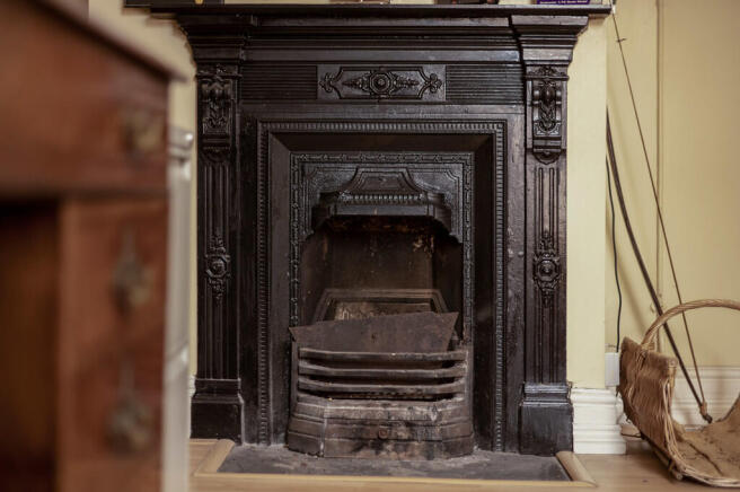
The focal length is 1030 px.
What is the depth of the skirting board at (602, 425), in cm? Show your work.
Edge pixels: (598, 388), (598, 454)
Real span ≈ 17.2 cm
Span in the image = 454 − 388 = 66 px
Distance = focal length × real span ÷ span in the image = 1030 × 17.2 ÷ 66 = 268.4 cm
